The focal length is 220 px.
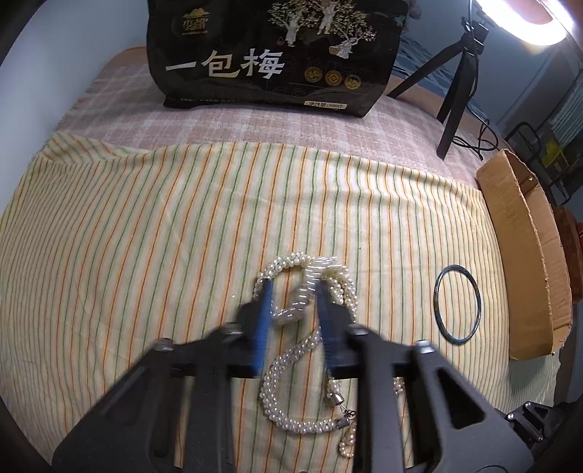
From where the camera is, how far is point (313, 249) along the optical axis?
0.144 metres

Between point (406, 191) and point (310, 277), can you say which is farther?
point (406, 191)

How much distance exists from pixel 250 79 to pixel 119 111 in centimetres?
16.2

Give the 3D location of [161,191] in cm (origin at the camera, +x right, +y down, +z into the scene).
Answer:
(-9.4, -2.7, 14.0)

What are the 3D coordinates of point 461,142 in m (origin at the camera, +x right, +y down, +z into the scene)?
(0.276, -0.142, 0.269)

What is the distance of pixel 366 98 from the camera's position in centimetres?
20.0

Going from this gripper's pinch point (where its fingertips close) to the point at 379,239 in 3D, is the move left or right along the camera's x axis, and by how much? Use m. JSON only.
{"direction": "right", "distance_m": 0.064}

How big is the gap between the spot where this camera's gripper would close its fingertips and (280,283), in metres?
0.008

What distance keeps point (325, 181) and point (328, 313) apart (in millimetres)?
107

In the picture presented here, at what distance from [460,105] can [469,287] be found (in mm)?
218

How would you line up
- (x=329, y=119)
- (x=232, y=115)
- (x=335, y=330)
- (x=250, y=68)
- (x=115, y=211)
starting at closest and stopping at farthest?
(x=335, y=330)
(x=115, y=211)
(x=250, y=68)
(x=232, y=115)
(x=329, y=119)

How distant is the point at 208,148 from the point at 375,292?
0.165 metres

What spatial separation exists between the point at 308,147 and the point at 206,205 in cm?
9.9

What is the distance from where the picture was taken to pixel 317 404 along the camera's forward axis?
0.104 m

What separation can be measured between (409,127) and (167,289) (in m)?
0.310

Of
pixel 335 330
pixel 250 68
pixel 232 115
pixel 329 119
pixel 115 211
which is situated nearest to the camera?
pixel 335 330

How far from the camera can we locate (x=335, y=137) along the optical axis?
0.199m

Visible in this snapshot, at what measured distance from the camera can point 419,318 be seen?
136 millimetres

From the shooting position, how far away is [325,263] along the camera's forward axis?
0.451 feet

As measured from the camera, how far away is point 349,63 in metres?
0.166

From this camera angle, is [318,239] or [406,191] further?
[406,191]

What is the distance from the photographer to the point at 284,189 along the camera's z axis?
15.9cm

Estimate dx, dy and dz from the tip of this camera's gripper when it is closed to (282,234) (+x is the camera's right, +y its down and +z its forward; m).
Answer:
(-0.006, -0.032, 0.014)

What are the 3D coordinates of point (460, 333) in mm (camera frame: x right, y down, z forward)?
(142, 87, 134)

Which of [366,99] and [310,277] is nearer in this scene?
[310,277]

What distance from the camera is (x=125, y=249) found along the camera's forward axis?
0.389ft

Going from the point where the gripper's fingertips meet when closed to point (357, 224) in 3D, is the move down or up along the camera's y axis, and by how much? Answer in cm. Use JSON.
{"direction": "up", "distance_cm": 3.9}
